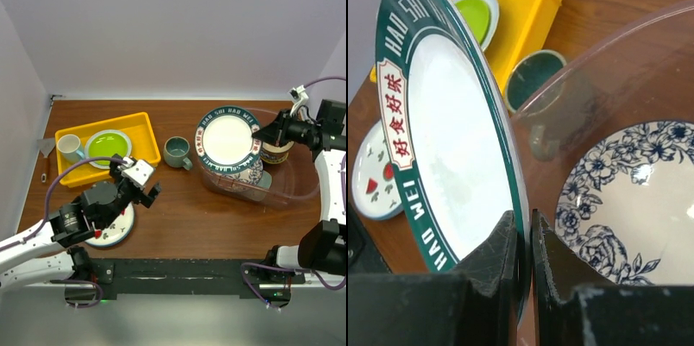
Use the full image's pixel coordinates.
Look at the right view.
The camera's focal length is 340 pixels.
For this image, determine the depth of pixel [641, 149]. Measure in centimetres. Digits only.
35.9
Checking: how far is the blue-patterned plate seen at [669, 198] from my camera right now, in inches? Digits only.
13.1
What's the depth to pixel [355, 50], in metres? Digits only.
0.808
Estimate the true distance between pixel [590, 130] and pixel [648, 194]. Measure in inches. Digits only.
5.5
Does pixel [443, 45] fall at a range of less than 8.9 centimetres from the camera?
No
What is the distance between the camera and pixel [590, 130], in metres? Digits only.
0.455
